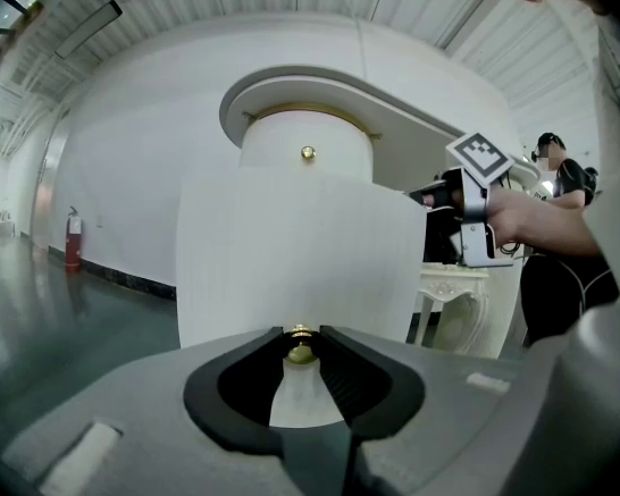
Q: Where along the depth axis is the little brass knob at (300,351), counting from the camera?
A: About 4 in.
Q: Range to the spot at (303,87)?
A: About 10 in.
